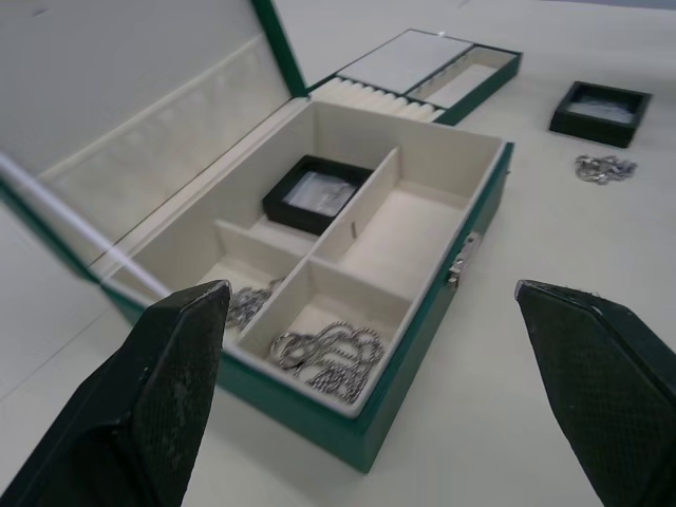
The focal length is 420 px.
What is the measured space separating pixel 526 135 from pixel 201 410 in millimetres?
391

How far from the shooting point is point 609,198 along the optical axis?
0.315 m

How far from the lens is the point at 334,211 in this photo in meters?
0.319

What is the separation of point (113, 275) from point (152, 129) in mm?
97

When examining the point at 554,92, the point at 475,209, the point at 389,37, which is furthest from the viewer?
the point at 389,37

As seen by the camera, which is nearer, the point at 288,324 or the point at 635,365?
the point at 635,365

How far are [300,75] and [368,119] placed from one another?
7.0cm

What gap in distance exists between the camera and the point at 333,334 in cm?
24.9

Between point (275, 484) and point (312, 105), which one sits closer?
point (275, 484)

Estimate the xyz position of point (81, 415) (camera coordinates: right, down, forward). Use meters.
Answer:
(-0.034, 0.022, 0.055)

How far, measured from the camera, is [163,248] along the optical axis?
250mm

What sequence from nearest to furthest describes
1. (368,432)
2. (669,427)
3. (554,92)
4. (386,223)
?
1. (669,427)
2. (368,432)
3. (386,223)
4. (554,92)

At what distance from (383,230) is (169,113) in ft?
0.546

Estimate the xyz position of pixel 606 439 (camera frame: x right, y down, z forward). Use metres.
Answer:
(0.045, 0.031, 0.069)

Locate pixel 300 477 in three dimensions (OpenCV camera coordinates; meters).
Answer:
(-0.018, 0.109, 0.200)

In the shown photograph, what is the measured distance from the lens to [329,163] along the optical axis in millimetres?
343

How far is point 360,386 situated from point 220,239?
140 millimetres

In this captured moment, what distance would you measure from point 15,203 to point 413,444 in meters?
0.228

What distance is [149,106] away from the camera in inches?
10.18

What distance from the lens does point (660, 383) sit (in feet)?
0.189

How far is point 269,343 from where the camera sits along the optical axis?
23.5 centimetres

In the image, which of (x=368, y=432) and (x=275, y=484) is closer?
(x=368, y=432)

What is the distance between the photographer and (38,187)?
215mm
